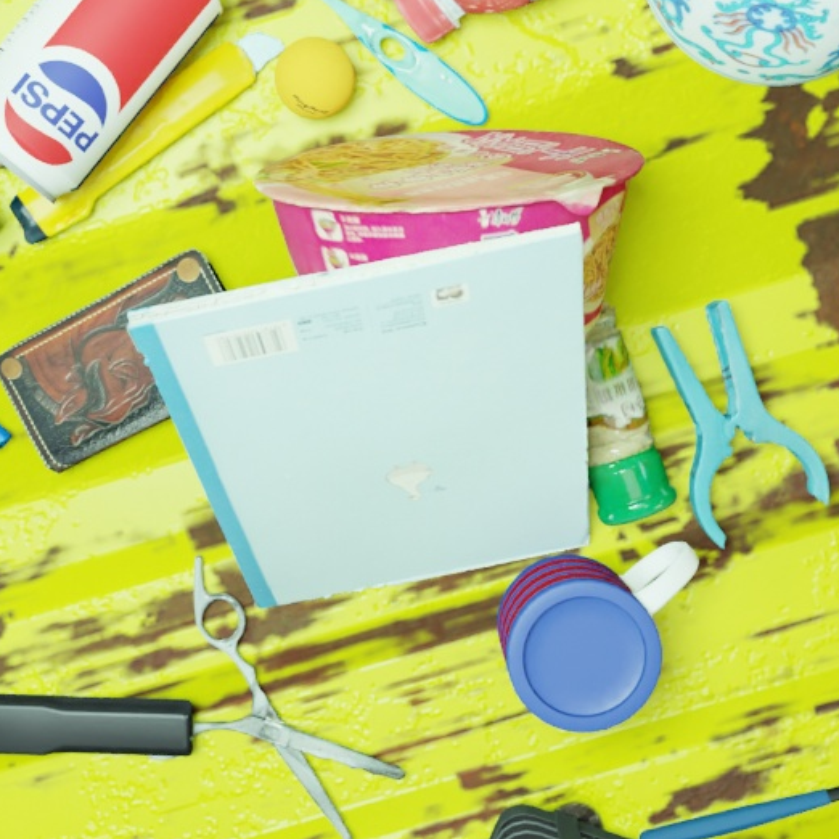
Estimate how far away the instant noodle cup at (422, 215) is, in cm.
68.8
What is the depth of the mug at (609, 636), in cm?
74.2
